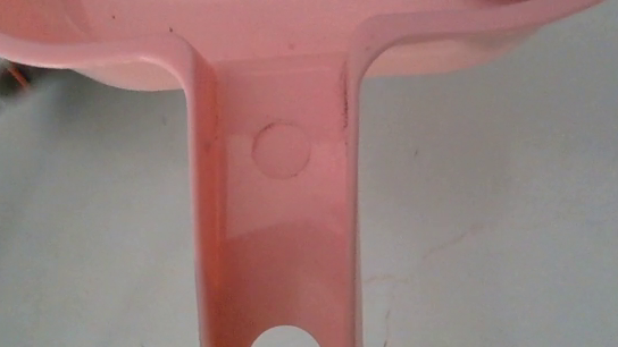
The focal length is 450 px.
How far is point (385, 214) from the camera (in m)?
0.24
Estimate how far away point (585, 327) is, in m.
0.20
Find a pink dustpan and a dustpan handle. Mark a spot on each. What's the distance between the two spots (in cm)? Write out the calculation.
Pink dustpan: at (268, 28), depth ~ 10.1 cm
Dustpan handle: at (274, 133), depth ~ 7.2 cm
Offset across the image ~ 2.9 cm
Depth offset = 10.1 - 7.2 = 2.9 cm
Total distance = sqrt(offset across the image**2 + depth offset**2) = sqrt(2.9**2 + 2.9**2) = 4.1 cm
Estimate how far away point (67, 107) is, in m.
0.34
